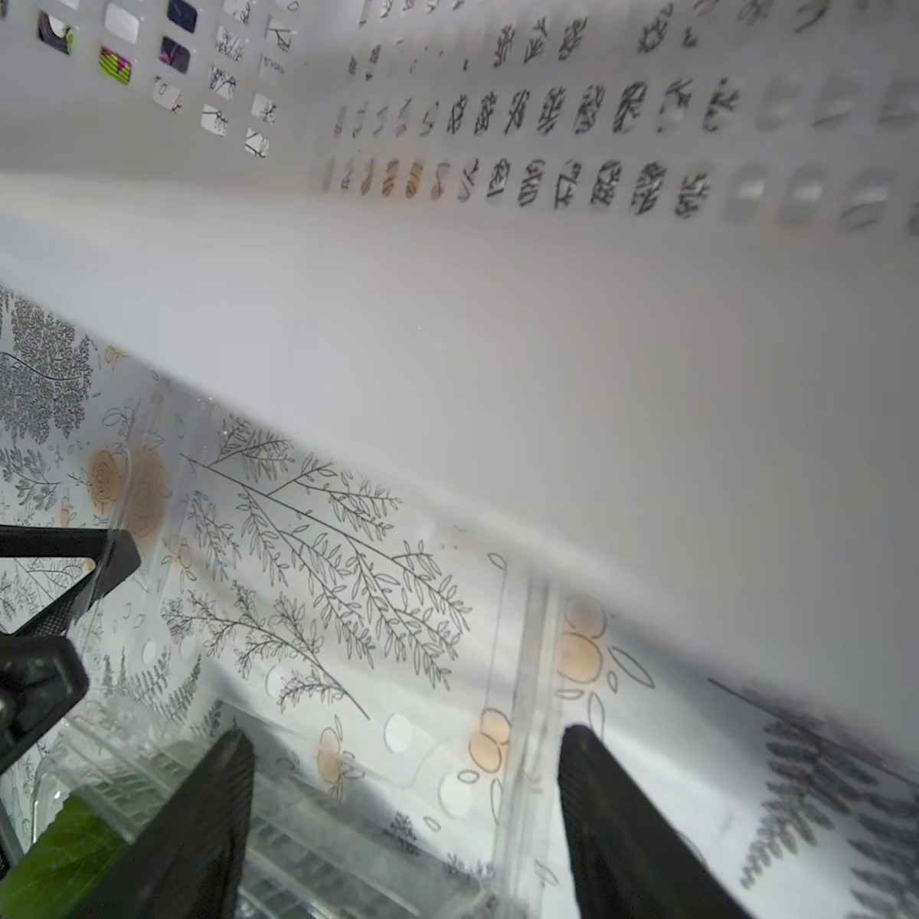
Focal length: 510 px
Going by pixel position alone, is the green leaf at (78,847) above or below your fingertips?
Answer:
below
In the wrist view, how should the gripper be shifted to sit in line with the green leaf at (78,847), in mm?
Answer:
left by 90 mm / down by 66 mm
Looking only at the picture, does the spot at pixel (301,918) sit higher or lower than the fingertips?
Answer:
lower
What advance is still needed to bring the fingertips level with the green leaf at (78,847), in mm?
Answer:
roughly 21 mm
